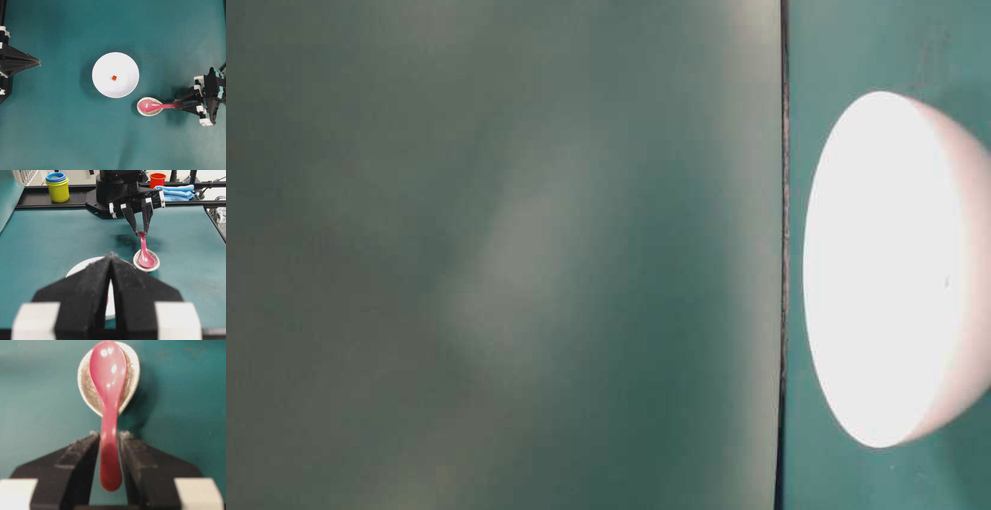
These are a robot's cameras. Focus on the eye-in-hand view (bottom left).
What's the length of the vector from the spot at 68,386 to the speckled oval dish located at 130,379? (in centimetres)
8.4 cm
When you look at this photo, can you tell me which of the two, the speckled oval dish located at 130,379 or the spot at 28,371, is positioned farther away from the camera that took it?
The spot at 28,371
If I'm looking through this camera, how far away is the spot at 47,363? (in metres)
0.299 m
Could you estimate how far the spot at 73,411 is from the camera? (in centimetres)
24.8 cm
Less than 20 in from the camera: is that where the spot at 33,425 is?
Yes
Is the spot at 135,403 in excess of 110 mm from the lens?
Yes
